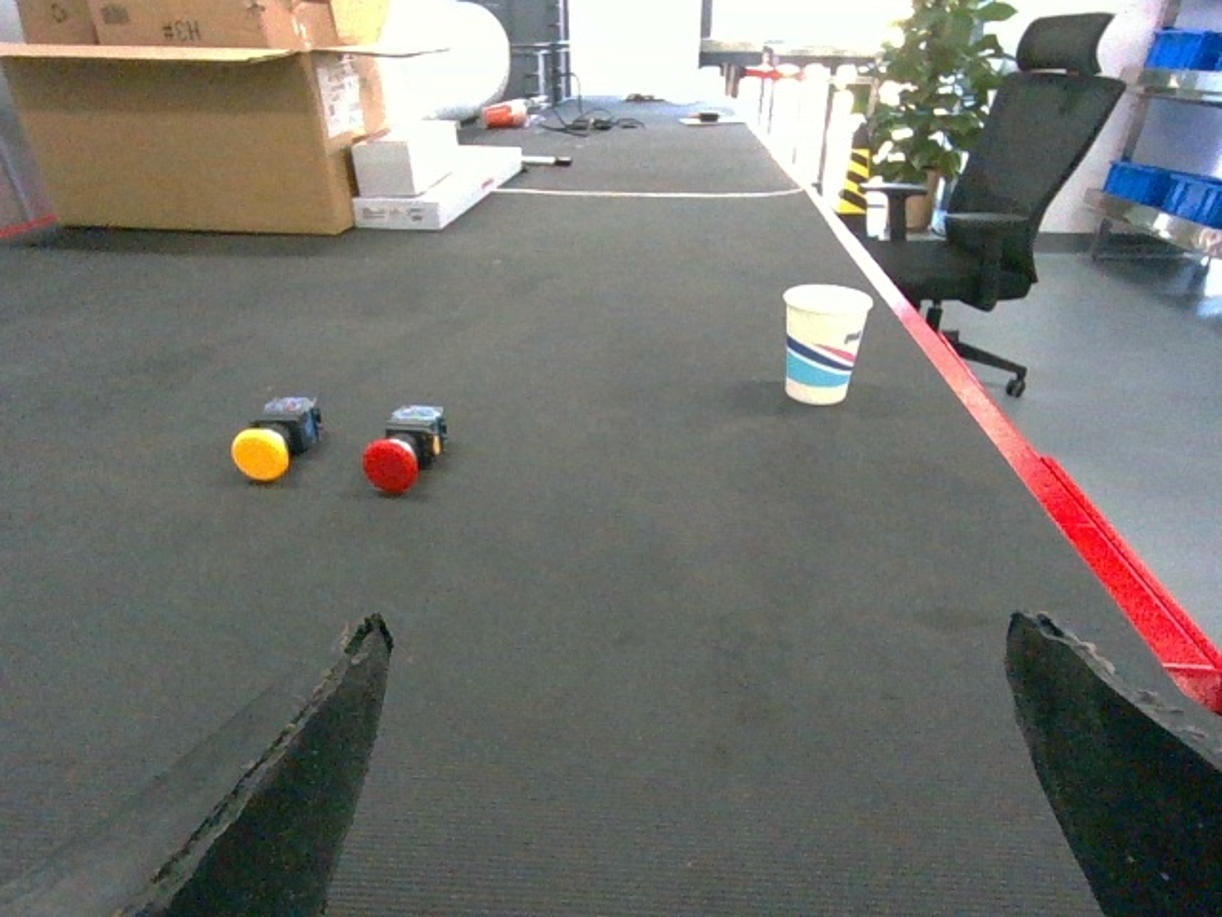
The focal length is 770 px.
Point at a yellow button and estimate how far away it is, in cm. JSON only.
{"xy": [262, 453], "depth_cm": 54.3}
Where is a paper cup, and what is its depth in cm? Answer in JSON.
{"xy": [825, 344], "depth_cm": 65.6}
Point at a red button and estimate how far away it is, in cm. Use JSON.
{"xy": [394, 463], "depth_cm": 52.7}
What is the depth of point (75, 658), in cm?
40.7
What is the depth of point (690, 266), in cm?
104.3
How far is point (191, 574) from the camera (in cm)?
46.8
